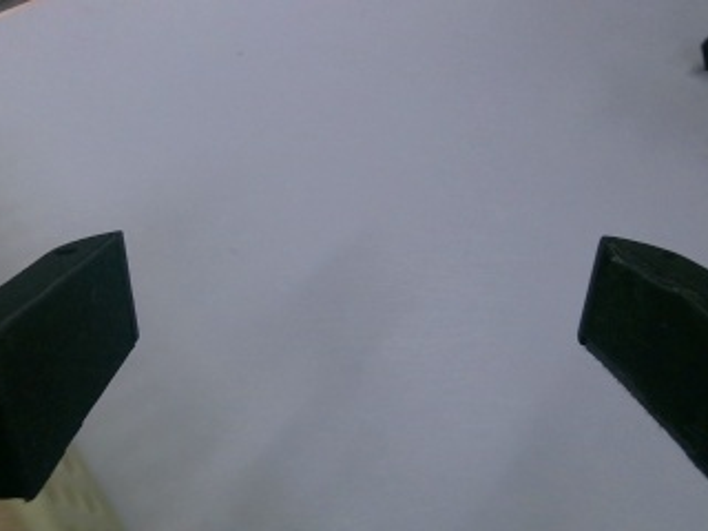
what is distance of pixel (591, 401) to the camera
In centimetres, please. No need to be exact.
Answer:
21 cm
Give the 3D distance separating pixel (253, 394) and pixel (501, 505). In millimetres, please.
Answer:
104 mm
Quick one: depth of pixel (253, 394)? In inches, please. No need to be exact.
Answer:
8 in
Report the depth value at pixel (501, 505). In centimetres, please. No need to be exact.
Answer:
18 cm
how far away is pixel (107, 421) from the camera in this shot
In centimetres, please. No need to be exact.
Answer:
18 cm
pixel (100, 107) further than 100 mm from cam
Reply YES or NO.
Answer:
YES
